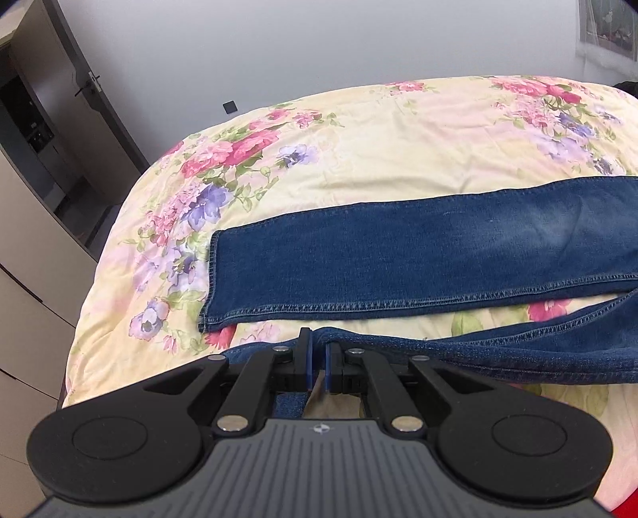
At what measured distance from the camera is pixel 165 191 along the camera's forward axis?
61.3 cm

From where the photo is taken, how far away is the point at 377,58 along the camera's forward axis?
1.480 metres

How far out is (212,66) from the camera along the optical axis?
155.9 centimetres

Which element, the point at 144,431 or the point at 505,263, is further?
the point at 505,263

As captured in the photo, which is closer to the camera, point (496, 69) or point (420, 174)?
point (420, 174)

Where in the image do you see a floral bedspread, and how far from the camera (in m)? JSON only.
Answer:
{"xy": [399, 140], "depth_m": 0.520}

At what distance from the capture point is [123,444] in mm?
44

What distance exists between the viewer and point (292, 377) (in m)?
0.098

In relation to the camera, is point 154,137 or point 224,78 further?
point 154,137

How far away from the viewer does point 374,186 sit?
1.506 ft

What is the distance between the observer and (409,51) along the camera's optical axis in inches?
55.55

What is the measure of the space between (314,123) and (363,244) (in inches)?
15.19

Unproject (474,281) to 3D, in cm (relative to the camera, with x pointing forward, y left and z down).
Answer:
(32.5, -18.6, 1.9)

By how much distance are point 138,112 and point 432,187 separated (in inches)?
93.18

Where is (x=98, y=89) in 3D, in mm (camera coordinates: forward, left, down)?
(1244, 1424, -1133)

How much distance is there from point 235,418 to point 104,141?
2.370 m

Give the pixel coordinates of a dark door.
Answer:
(60, 120)

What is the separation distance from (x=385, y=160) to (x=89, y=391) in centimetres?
63.0

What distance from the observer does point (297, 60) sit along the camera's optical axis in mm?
1542
